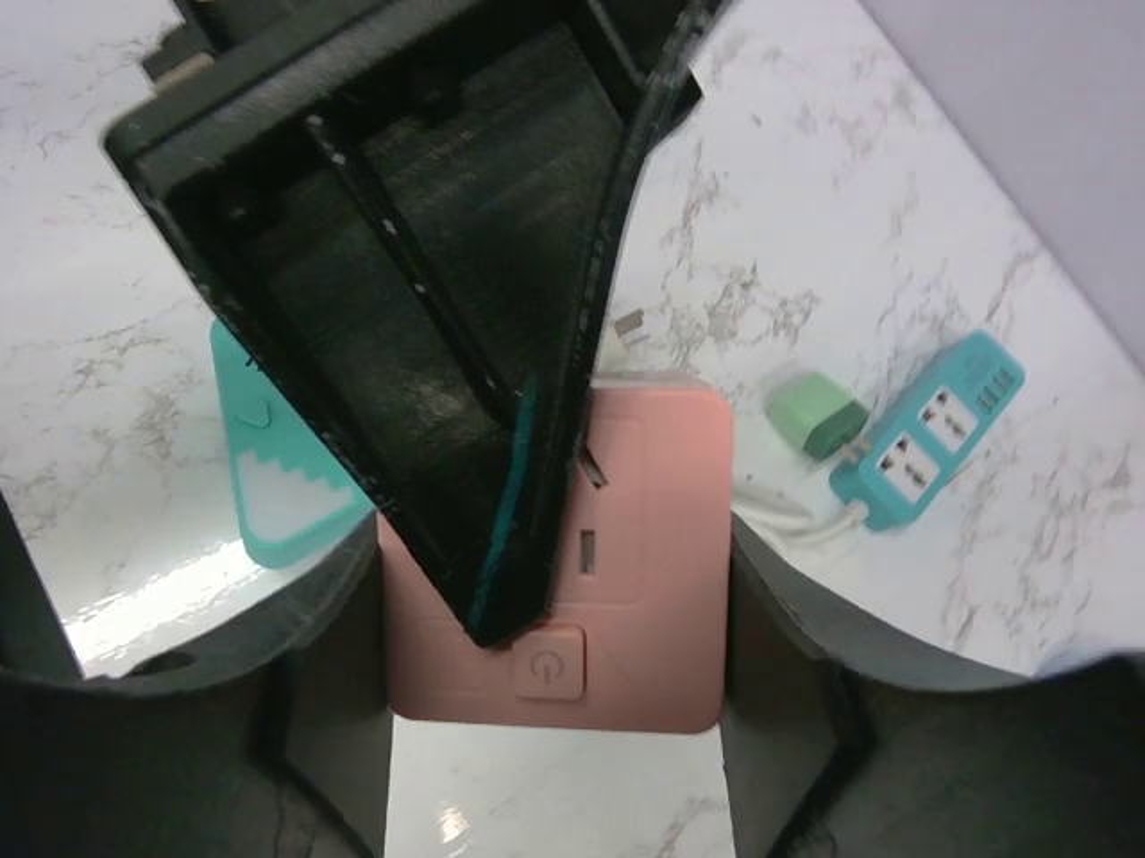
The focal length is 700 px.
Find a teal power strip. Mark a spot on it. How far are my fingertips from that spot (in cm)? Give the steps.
Where the fingertips would meet: pixel (560, 528), depth: about 14.9 cm
Teal power strip: pixel (920, 442), depth: about 43.5 cm
Forward = object depth - fingertip depth = 43.5 - 14.9 = 28.6 cm
Right of the fingertips: about 22.1 cm
Down from the fingertips: about -1.3 cm
Distance = sqrt(forward^2 + right^2 + down^2) = sqrt(28.6^2 + 22.1^2 + (-1.3)^2) = 36.2 cm
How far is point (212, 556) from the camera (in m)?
0.353
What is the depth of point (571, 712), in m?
0.119
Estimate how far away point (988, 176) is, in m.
0.568
